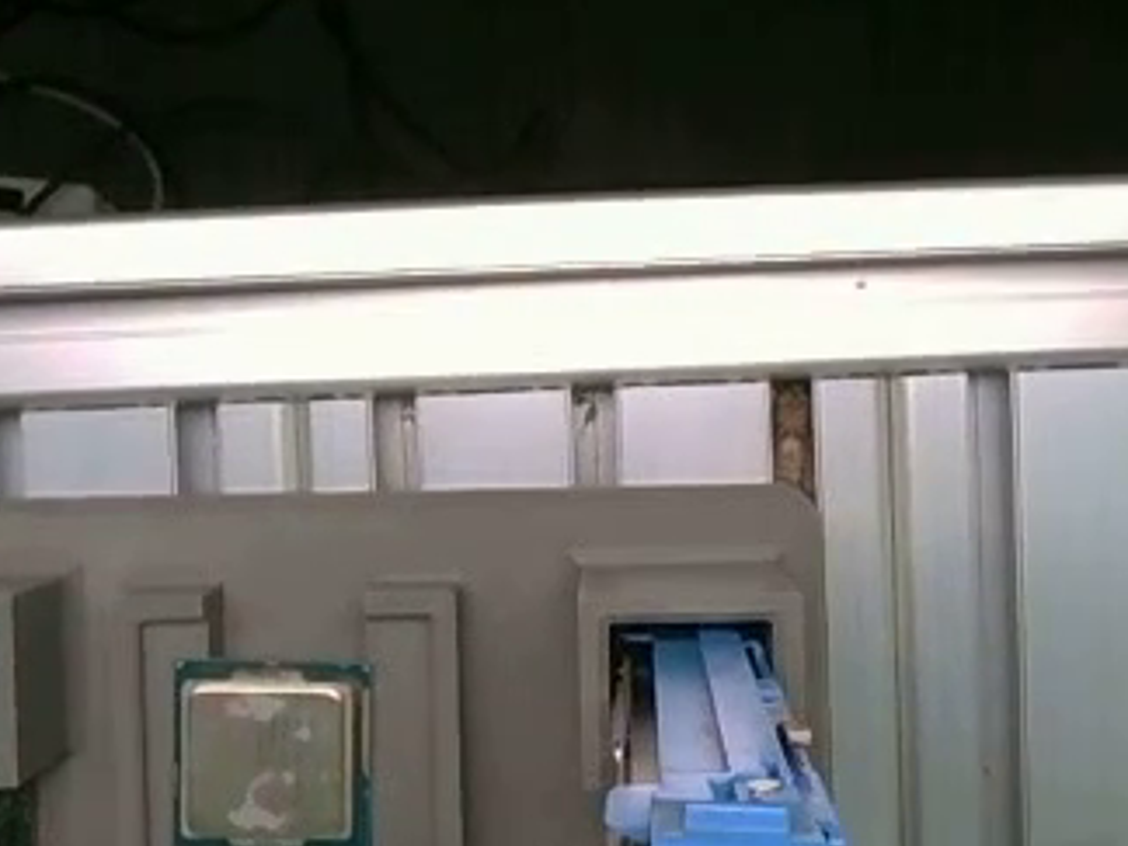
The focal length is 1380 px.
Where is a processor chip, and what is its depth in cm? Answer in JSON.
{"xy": [269, 736], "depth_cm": 26.1}
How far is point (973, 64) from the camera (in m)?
1.116
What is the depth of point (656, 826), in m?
0.142
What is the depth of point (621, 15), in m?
1.105
